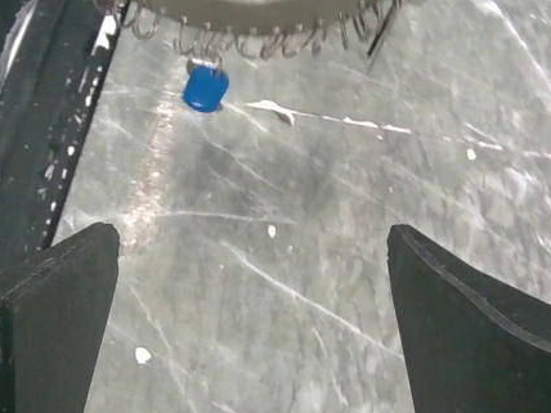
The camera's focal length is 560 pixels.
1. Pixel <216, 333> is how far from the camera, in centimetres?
33.6 cm
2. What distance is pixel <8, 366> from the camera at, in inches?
3.6 in
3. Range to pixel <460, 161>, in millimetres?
370 mm
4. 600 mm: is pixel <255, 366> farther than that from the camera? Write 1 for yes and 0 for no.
0
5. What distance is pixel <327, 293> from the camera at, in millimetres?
344 mm
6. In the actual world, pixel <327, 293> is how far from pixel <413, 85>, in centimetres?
15.8 cm
